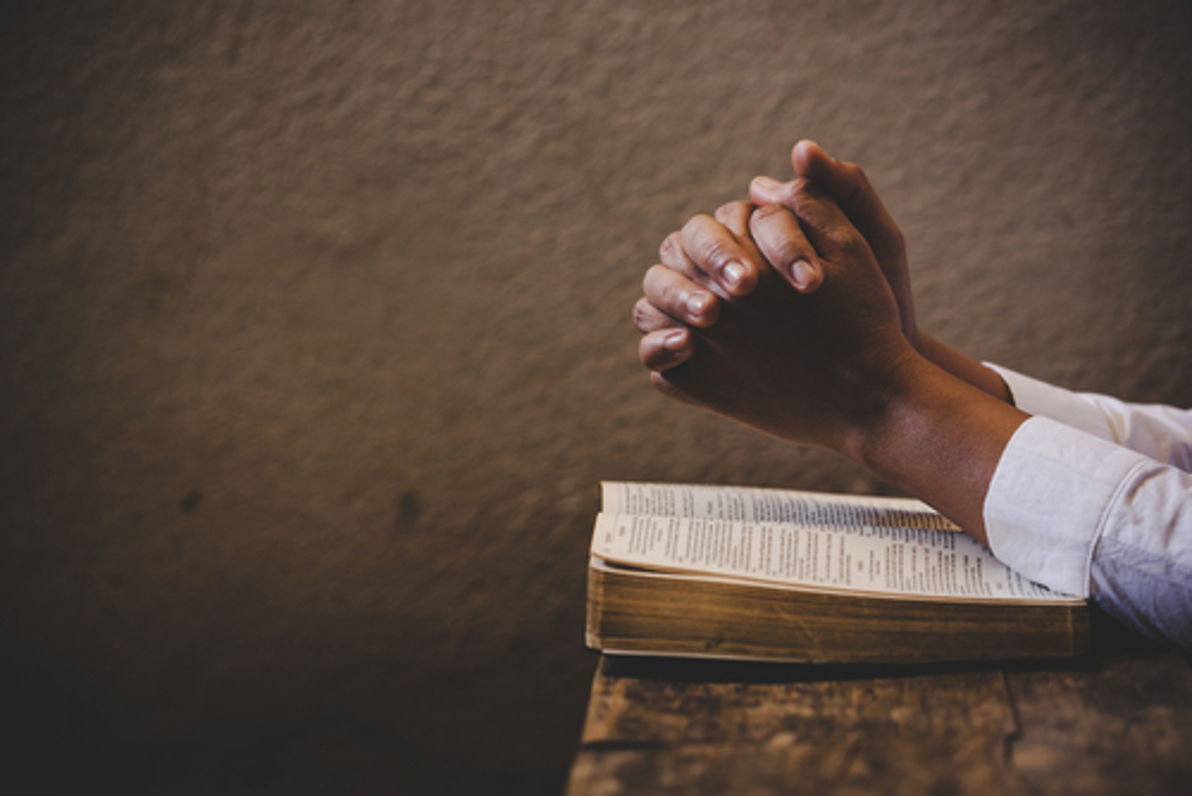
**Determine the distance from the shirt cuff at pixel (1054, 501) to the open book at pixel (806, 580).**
10.7cm

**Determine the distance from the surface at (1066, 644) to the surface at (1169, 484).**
7.7cm

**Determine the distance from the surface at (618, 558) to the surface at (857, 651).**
10.2cm

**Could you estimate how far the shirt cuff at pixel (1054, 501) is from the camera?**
31.2cm

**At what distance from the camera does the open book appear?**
31.2cm

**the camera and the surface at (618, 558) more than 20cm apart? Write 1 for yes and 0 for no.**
1

